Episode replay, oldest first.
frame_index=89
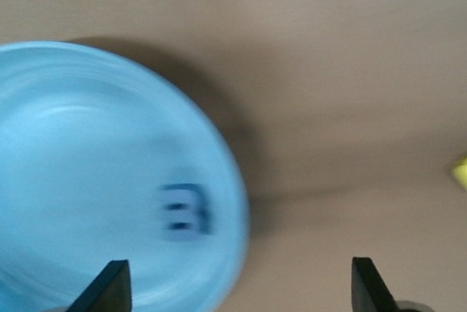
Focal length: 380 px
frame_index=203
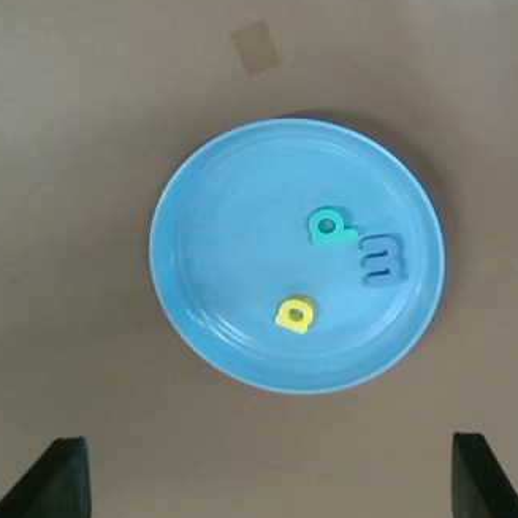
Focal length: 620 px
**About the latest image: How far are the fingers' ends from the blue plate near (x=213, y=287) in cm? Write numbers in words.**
twenty-eight centimetres

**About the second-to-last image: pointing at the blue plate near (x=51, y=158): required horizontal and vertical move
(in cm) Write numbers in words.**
left twelve centimetres / up four centimetres

